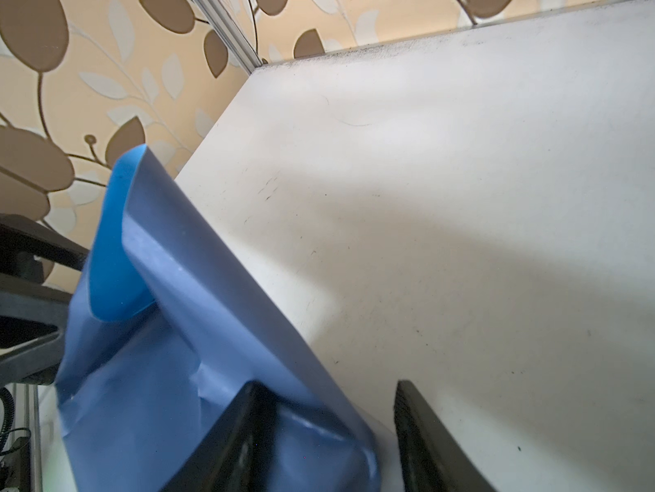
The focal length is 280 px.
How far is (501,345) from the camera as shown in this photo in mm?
179

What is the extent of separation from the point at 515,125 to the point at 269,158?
315 mm

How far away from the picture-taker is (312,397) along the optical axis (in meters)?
0.079

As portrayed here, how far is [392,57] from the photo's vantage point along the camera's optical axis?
38.1 cm

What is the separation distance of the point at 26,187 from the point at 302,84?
0.513m

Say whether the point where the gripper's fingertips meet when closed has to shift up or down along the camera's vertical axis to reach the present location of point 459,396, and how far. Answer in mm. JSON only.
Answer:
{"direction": "down", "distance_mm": 42}

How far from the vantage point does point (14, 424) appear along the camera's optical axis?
1.411ft

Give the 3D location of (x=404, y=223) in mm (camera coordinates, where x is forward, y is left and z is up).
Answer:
(254, -72, 20)

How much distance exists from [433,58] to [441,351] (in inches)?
12.82

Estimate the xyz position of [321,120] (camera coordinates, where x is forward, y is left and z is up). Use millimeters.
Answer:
(398, 8, 172)

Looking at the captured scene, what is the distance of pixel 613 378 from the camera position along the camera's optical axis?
148 mm

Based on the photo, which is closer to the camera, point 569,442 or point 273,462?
point 273,462

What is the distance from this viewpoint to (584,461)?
141mm

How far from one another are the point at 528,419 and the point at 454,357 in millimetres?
47

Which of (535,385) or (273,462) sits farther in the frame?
(535,385)

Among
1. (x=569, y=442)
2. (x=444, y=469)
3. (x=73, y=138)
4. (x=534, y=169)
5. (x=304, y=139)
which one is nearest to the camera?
(x=444, y=469)

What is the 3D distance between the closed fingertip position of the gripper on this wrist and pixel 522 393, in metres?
0.138

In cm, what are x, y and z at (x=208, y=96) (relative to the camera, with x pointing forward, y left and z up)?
(64.3, 28.3, 33.2)

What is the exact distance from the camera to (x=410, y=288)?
0.737 feet

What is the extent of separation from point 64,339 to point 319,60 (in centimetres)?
51.9

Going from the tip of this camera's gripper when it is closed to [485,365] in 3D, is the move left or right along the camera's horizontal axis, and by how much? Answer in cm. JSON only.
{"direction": "right", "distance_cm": 10.3}

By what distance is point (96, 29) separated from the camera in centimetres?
48.2

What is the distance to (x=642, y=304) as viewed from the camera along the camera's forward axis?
154 mm

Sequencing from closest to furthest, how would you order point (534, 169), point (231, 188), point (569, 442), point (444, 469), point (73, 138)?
point (444, 469) < point (569, 442) < point (534, 169) < point (231, 188) < point (73, 138)

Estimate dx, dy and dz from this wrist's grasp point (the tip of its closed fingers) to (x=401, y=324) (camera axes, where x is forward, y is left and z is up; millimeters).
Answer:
(120, -58, -9)

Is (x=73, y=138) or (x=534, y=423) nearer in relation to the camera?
(x=534, y=423)

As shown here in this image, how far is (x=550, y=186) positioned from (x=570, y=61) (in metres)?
0.130
